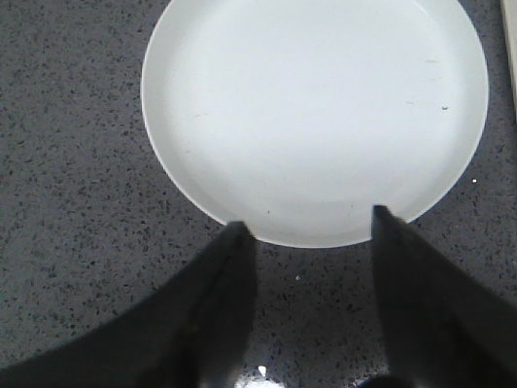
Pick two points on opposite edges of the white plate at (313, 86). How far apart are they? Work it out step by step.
True span ≈ 18.5 cm
Edge pixels: (140, 90), (488, 90)
Apparent span = 488 - 140 = 348 px
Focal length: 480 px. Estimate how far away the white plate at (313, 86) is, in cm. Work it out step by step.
Distance from the camera = focal length · true span / apparent span = 480 · 18.5 / 348 = 25.5 cm
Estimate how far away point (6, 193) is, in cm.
25.8
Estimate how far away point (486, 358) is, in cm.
6.6
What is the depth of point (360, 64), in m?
0.280
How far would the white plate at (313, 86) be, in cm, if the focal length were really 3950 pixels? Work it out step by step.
Distance from the camera = focal length · true span / apparent span = 3950 · 18.5 / 348 = 210.0 cm
